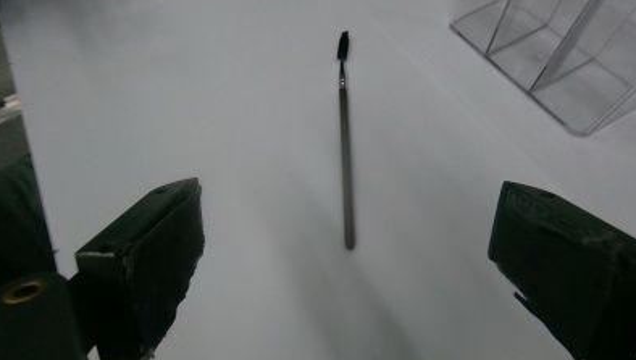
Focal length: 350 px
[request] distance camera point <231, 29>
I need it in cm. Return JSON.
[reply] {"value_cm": 29.2}
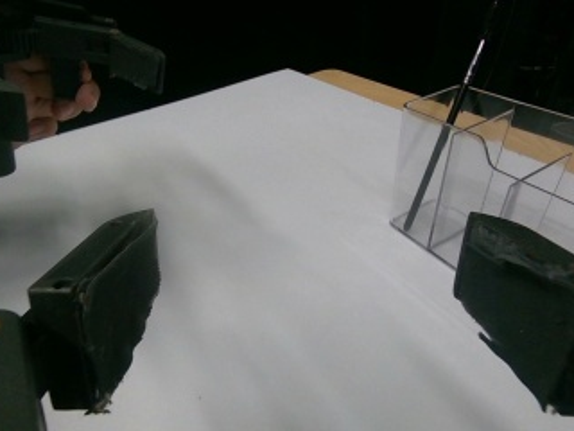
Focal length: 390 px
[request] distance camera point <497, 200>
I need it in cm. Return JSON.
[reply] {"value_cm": 22.9}
